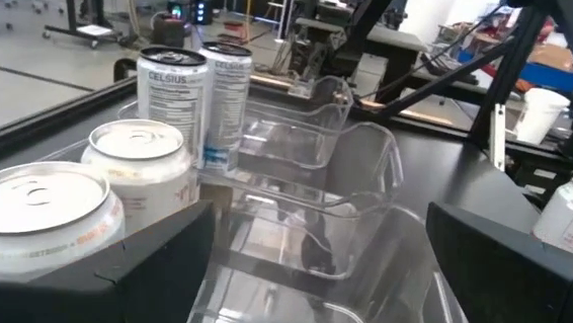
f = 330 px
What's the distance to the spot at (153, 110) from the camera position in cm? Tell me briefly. 26.7 centimetres, roughly.
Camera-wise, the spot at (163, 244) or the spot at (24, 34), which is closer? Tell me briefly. The spot at (163, 244) sits closer.
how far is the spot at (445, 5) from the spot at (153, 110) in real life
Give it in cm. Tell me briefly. 379.0 centimetres
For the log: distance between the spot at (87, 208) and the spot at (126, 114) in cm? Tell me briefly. Straight line: 44.1 centimetres.
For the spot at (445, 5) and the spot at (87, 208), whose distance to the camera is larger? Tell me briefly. The spot at (445, 5) sits farther back.
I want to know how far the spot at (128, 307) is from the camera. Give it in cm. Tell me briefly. I'd say 6.2 centimetres.
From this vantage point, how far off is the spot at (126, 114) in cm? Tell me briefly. The camera is 54.4 centimetres from the spot at (126, 114).
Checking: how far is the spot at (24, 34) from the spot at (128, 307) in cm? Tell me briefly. My estimate is 567.3 centimetres.
